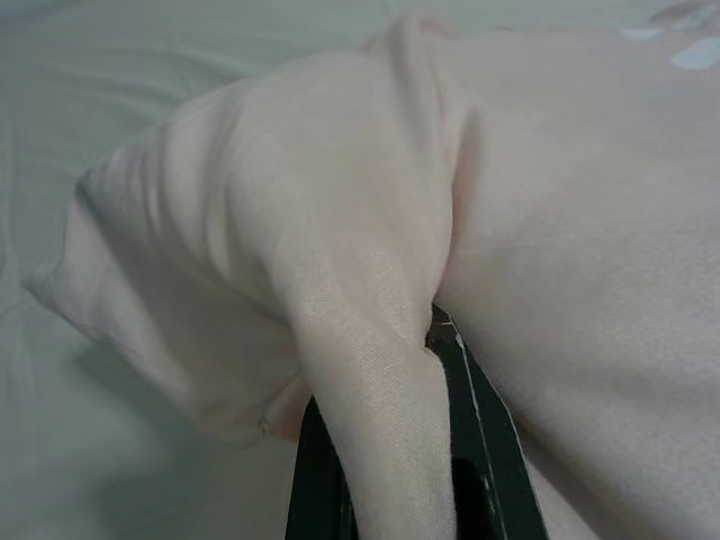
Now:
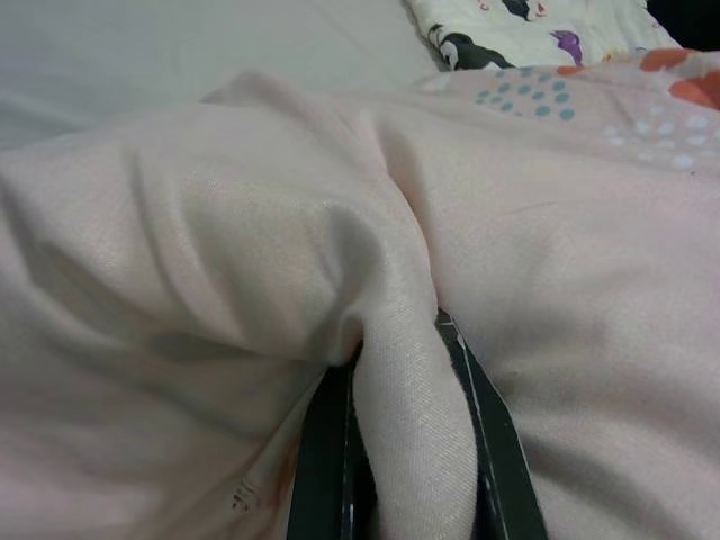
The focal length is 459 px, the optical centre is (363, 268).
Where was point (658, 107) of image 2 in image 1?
out of view
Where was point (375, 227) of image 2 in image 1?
moved
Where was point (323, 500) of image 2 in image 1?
on the gripper
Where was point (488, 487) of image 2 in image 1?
on the gripper
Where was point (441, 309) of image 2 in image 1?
moved
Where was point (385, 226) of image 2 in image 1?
moved
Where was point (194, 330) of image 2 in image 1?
moved
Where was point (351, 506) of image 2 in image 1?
on the gripper
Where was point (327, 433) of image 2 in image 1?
on the gripper
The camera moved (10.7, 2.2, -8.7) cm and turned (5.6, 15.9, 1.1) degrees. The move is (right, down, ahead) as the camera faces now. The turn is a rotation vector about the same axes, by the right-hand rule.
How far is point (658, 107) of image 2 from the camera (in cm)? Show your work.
Same point in image 1: out of view, so can't triangulate
Depth by eye ≈ 15.7 cm
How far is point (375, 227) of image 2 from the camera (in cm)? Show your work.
Same point in image 1: it moved, so can't triangulate
Depth by eye ≈ 7.6 cm
